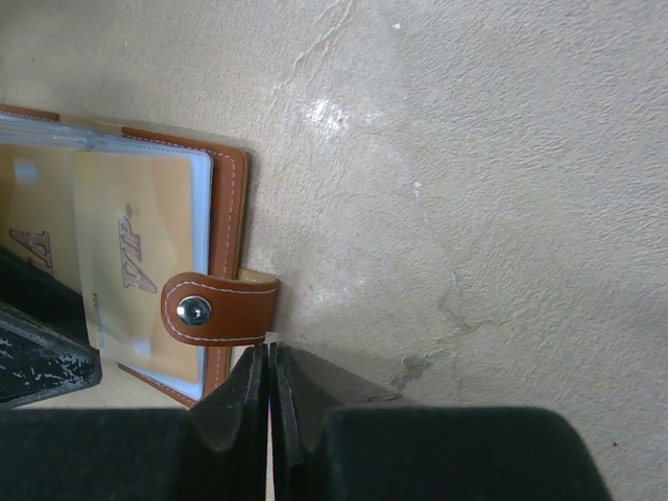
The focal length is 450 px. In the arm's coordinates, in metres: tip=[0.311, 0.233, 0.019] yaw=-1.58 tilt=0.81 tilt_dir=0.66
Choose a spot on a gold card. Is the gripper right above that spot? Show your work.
Gold card: pixel (130, 187)
Where the gripper would land: (280, 331)
Error right in the image ≈ -0.052 m
Error up in the image ≈ 0.048 m
Image right, in the arm's axes = (cos(yaw), sin(yaw)) = (cos(-1.58), sin(-1.58)) = (-0.009, -1.000)
Image up, in the arm's axes = (-sin(yaw), cos(yaw)) = (1.000, -0.009)
Move = error right · image right + error up · image up = -0.052 · (-0.009, -1.000) + 0.048 · (1.000, -0.009) = (0.048, 0.052) m
Goal = tip + move = (0.311, 0.233) + (0.048, 0.052) = (0.359, 0.285) m
Distance to move = √(0.048² + 0.052²) = 0.071 m
Lined up (within 0.02 m)? 0.071 ≥ 0.02, so no
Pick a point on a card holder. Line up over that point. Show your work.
Card holder: pixel (236, 289)
Where the gripper would land: (280, 331)
Error right in the image ≈ -0.002 m
Error up in the image ≈ 0.019 m
Image right, in the arm's axes = (cos(yaw), sin(yaw)) = (cos(-1.58), sin(-1.58)) = (-0.009, -1.000)
Image up, in the arm's axes = (-sin(yaw), cos(yaw)) = (1.000, -0.009)
Move = error right · image right + error up · image up = -0.002 · (-0.009, -1.000) + 0.019 · (1.000, -0.009) = (0.019, 0.002) m
Goal = tip + move = (0.311, 0.233) + (0.019, 0.002) = (0.330, 0.235) m
Distance to move = √(0.019² + 0.002²) = 0.019 m
Lined up to begin with (within 0.02 m)? 0.019 < 0.02, so yes
